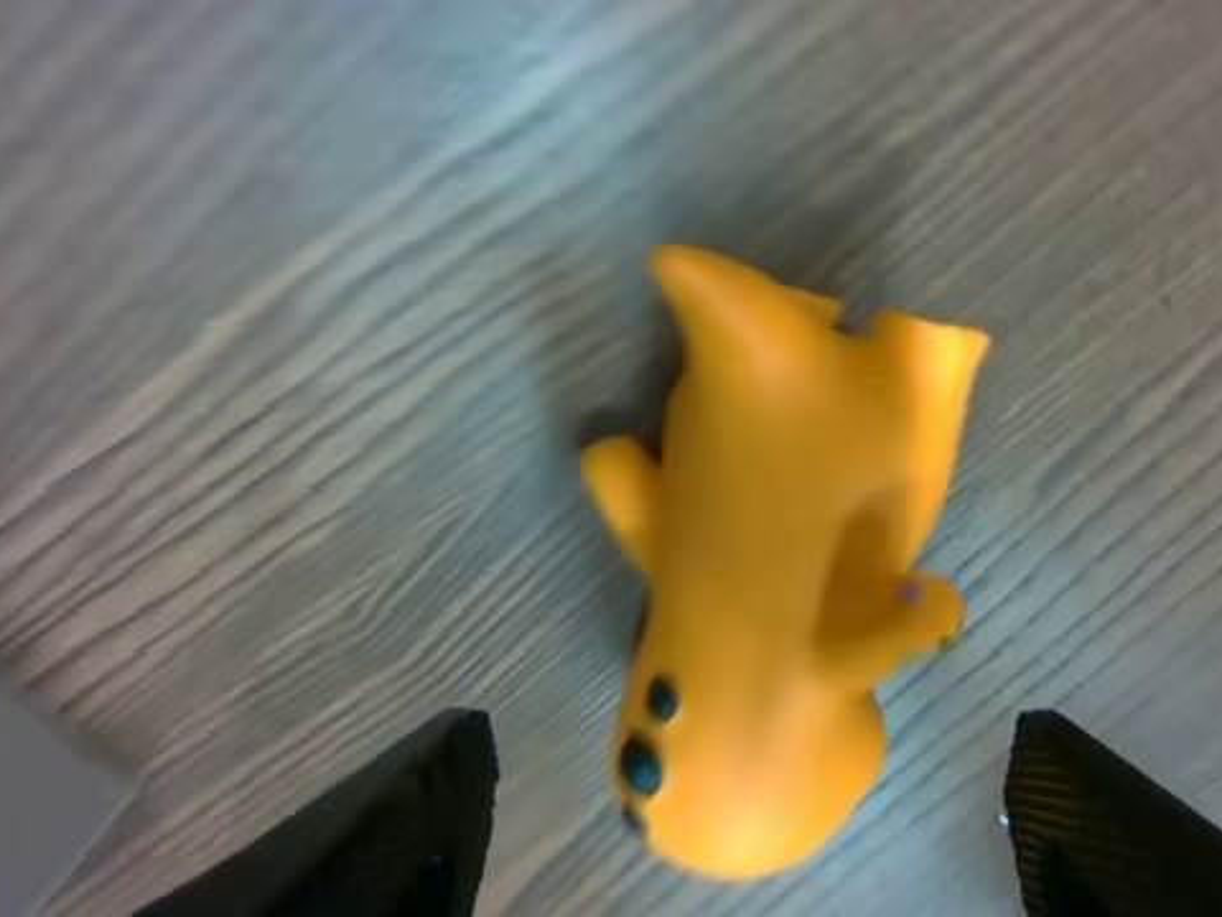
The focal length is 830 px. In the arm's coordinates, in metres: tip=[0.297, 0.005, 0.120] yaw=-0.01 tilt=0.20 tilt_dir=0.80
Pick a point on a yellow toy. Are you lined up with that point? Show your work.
Yellow toy: at (782, 612)
Where the gripper would land: (683, 518)
Gap right in the image: about 0.018 m
Gap up in the image: about -0.015 m
Image right, in the arm's axes = (cos(yaw), sin(yaw)) = (cos(-0.01), sin(-0.01)) = (1.000, -0.010)
Image up, in the arm's axes = (-sin(yaw), cos(yaw)) = (0.010, 1.000)
Move = gap right * image right + gap up * image up = 0.018 * (1.000, -0.010) + (-0.015) * (0.010, 1.000) = (0.018, -0.015) m
New position = tip + move = (0.297, 0.005) + (0.018, -0.015) = (0.315, -0.010) m
Distance to move = sqrt(0.018^2 + (-0.015)^2) = 0.023 m
Lined up (within 0.02 m)? 0.023 >= 0.02, so no
